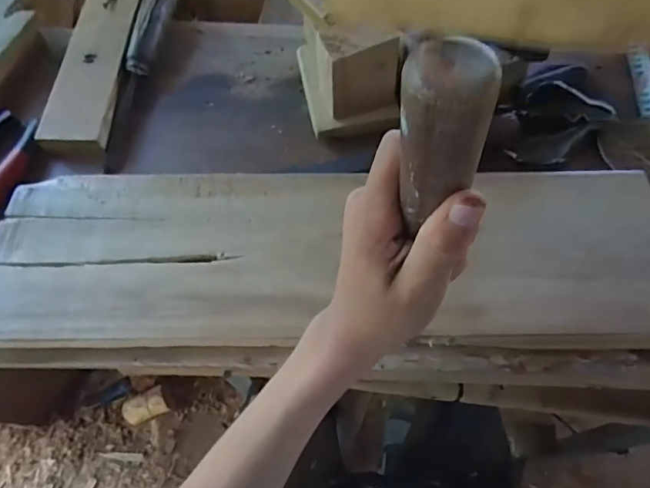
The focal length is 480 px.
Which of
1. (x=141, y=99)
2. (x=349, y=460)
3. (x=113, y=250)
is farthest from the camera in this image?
(x=349, y=460)

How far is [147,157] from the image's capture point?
1.542 feet

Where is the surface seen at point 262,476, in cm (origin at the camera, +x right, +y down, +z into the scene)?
(-3.3, 12.2, 25.0)

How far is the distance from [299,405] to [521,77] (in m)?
0.38

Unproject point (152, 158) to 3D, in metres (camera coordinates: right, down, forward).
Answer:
(-0.164, -0.081, 0.470)

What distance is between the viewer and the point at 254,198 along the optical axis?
1.335ft

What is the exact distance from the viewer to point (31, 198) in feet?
1.36

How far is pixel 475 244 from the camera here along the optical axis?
373 mm

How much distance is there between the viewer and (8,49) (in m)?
0.50

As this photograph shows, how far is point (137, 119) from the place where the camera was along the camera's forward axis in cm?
48.4

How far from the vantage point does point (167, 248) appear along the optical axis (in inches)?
15.29

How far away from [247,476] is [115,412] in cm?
98.9

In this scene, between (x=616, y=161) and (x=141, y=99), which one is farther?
(x=141, y=99)

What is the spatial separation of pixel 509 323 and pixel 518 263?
49mm

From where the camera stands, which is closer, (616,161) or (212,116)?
(616,161)

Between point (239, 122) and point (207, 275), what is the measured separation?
18.5 centimetres

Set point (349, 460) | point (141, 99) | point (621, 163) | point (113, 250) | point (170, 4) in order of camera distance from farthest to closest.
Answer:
1. point (349, 460)
2. point (170, 4)
3. point (141, 99)
4. point (621, 163)
5. point (113, 250)

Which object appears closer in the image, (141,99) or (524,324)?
(524,324)

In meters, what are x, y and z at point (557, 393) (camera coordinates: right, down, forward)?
(0.223, 0.144, 0.445)

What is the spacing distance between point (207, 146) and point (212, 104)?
5.1 cm

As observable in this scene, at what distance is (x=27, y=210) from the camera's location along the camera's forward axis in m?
0.41

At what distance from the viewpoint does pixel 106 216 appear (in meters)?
0.41

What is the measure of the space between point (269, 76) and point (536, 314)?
35.4 cm
